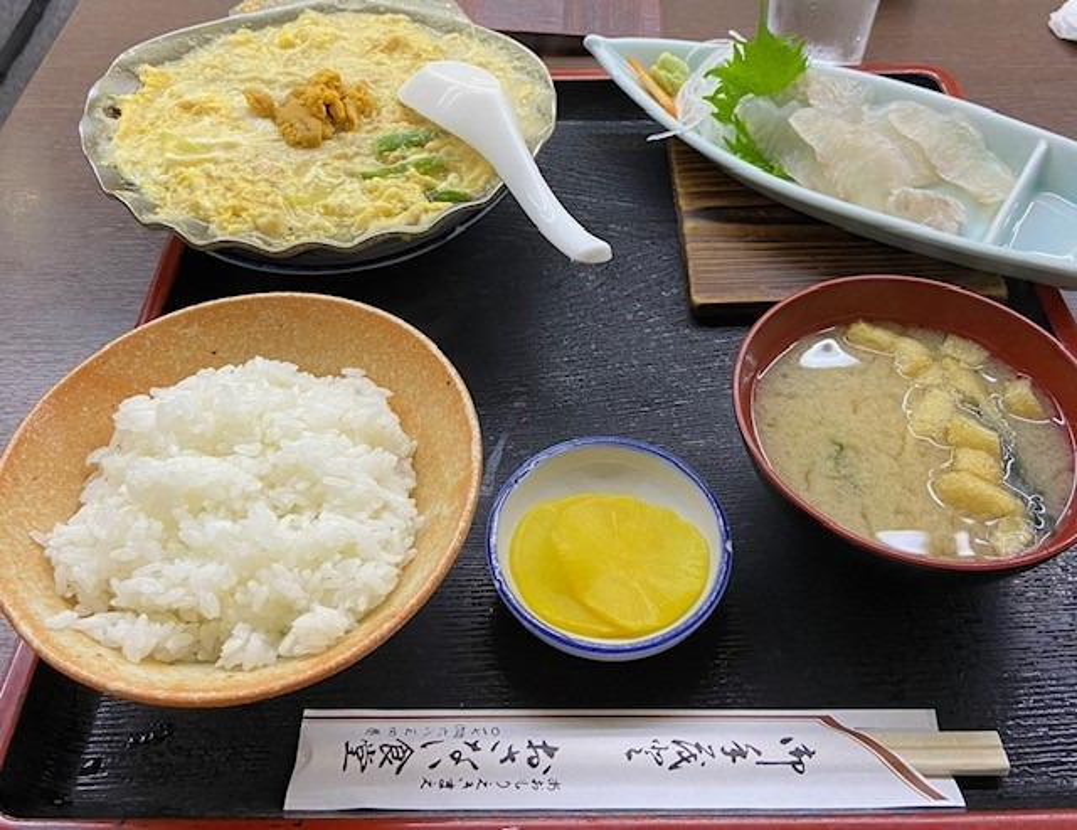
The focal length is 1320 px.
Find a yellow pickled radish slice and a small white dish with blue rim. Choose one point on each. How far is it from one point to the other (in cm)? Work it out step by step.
Yellow pickled radish slice: at (630, 561), depth ≈ 43.7 cm
Small white dish with blue rim: at (621, 480), depth ≈ 47.3 cm
Offset in the image plane ≈ 2.5 cm
Depth offset = 47.3 − 43.7 = 3.6 cm
Distance = √(offset in the image plane² + depth offset²) = √(2.5² + 3.6²) = 4.4 cm
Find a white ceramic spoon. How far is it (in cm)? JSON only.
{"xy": [498, 145], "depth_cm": 54.9}
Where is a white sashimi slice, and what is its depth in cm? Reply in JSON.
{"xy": [855, 157], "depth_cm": 57.3}
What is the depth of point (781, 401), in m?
0.475
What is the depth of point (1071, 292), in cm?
54.4
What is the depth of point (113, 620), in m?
0.413
